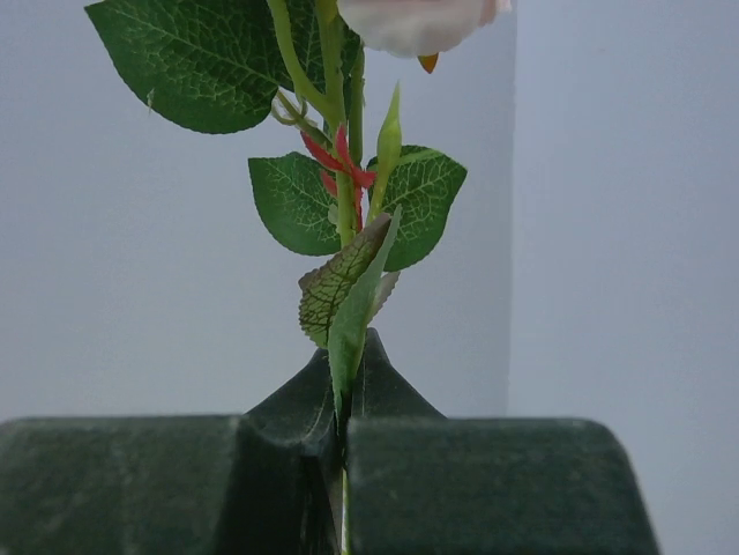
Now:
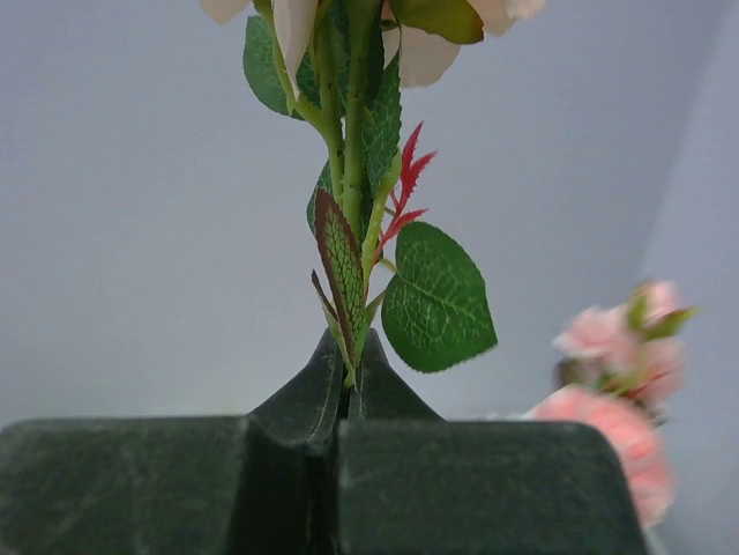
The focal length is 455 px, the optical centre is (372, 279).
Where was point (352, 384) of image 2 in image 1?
on the gripper
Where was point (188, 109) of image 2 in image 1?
[12, 251]
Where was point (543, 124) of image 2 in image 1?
hidden
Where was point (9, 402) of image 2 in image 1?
out of view
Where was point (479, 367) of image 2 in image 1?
hidden
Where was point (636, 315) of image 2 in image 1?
moved
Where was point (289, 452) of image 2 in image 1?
on the gripper
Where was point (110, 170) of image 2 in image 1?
out of view
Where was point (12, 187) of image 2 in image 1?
out of view
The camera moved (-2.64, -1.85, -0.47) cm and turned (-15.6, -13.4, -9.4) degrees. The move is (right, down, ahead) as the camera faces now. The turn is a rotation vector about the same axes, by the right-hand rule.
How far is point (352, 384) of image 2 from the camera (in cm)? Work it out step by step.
Same point in image 1: it moves with the camera, so can't triangulate
Depth by eye ≈ 9.7 cm
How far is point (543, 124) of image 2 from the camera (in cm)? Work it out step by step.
Same point in image 1: hidden, so can't triangulate
Depth by eye ≈ 47.5 cm
